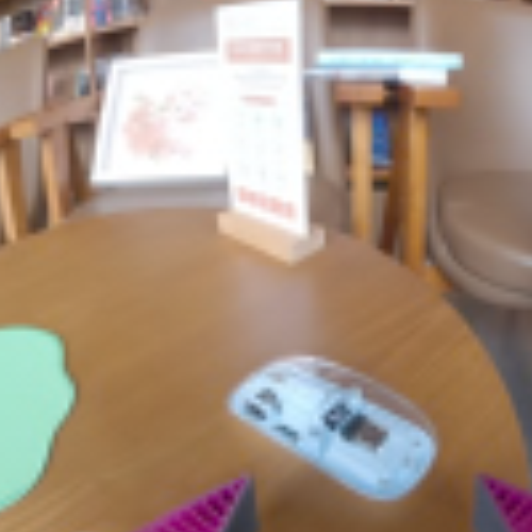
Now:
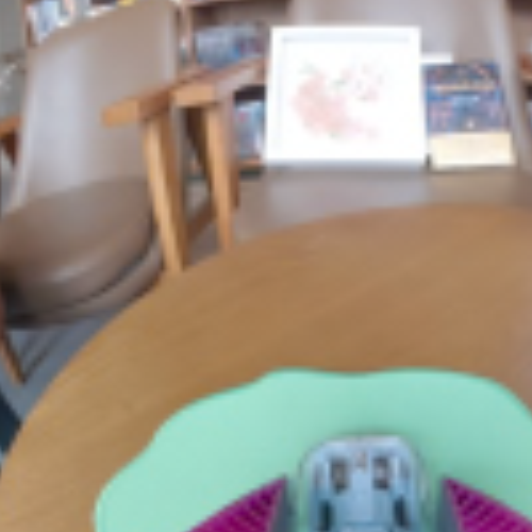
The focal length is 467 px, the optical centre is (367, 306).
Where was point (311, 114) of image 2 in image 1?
[136, 137]
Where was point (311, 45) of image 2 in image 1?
[143, 74]
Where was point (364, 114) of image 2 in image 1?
[182, 135]
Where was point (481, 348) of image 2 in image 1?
[71, 315]
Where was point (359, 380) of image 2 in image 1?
out of view
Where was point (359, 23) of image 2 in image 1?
[188, 51]
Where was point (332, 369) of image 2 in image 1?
out of view
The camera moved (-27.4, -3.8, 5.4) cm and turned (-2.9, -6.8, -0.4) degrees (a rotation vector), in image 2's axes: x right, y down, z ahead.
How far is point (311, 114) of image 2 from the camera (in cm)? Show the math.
Same point in image 1: (136, 137)
Lens distortion: too large to triangulate
Depth ~ 82.3 cm
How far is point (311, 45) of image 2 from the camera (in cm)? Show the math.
Same point in image 1: (143, 74)
Lens distortion: too large to triangulate
Depth ~ 80.2 cm
